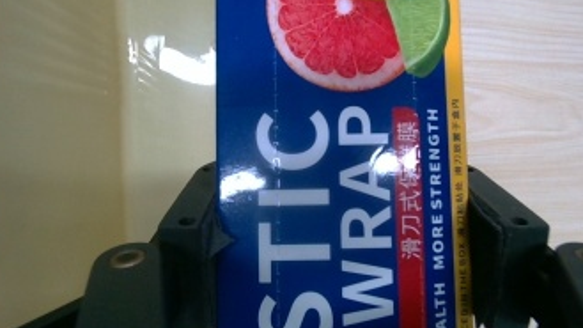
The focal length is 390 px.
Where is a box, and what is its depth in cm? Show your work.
Location: (344, 289)
Opposite edges: (218, 163), (465, 161)
Span in the image = √((465 - 218)² + (163 - 161)²) = 247 px
Actual span ≈ 5.2 cm
Distance = focal length × actual span / span in the image = 390 × 5.2 / 247 = 8.2 cm
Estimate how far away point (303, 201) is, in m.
0.08
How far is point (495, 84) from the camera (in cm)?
32.7
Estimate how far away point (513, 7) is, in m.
0.32
